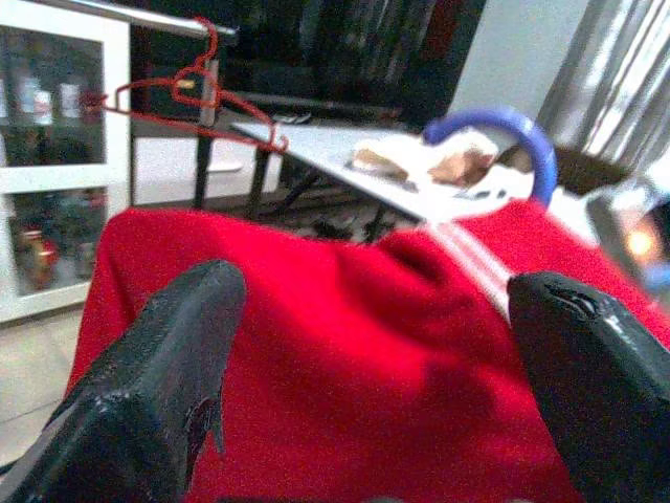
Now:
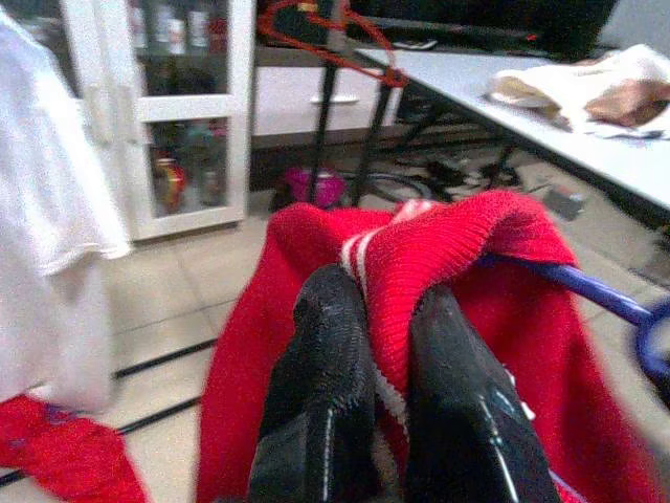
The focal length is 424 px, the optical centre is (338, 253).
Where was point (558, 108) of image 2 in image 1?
[406, 174]
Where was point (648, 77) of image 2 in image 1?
[472, 148]
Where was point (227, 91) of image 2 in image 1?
[104, 161]
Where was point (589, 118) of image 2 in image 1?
[432, 182]
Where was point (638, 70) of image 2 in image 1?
[463, 143]
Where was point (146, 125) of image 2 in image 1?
[8, 196]
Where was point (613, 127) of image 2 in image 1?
[450, 188]
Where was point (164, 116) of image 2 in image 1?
[31, 187]
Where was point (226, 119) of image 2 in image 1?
[103, 189]
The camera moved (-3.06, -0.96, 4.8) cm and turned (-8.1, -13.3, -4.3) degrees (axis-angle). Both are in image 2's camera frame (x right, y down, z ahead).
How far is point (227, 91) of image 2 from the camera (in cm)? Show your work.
In image 1: (104, 161)
Lens distortion: small
Corrected for the turn = (104, 161) rotated by (8.1, 13.3, 4.3) degrees = (222, 94)
Shift in x = 222 - 227 = -5 px, too small to triangulate
Depth by eye ~ 106.3 cm
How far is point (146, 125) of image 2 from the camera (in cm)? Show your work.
In image 1: (8, 196)
Lens distortion: small
Corrected for the turn = (8, 196) rotated by (8.1, 13.3, 4.3) degrees = (143, 126)
Shift in x = 143 - 146 = -3 px, too small to triangulate
Depth by eye ~ 100.3 cm
